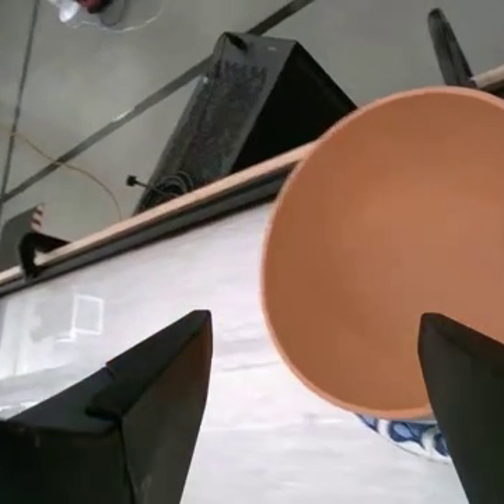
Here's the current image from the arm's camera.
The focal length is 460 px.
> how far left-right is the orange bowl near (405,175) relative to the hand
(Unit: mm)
Right 58 mm
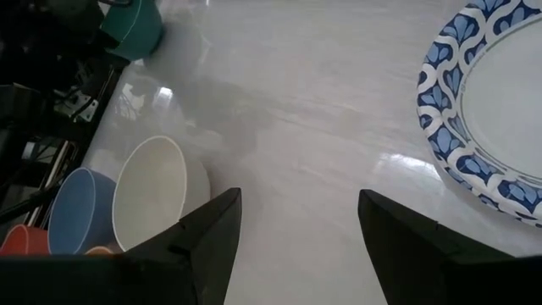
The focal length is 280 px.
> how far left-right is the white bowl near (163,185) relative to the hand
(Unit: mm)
Left 171 mm
